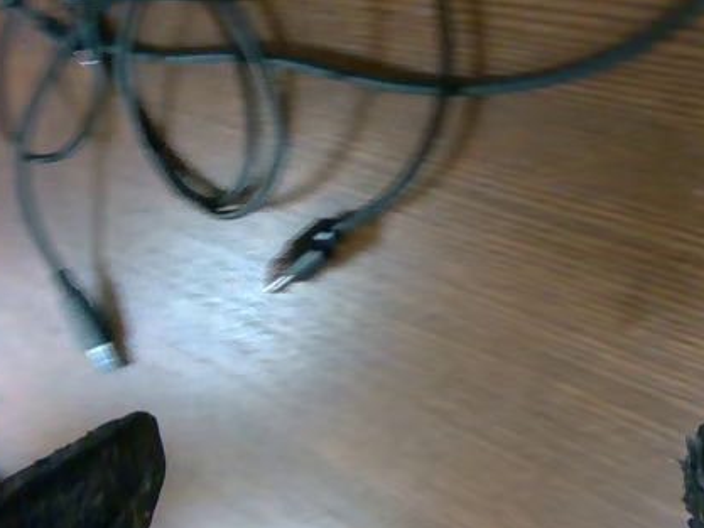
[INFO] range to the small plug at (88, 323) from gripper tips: 0.212 m
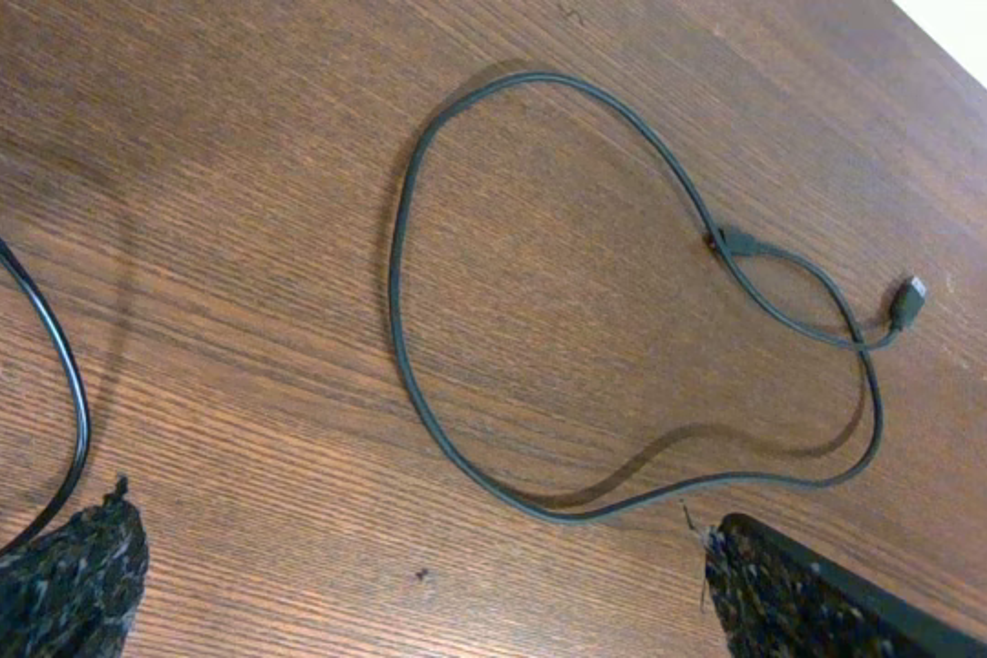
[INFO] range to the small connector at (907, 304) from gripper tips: 0.398 m
